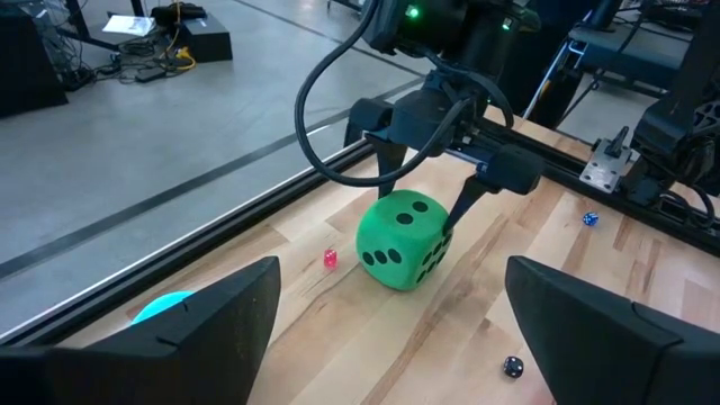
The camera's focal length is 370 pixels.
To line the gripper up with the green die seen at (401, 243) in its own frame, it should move 2.5 centimeters right and 9.8 centimeters down.
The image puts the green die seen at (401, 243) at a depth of 35.1 centimeters.
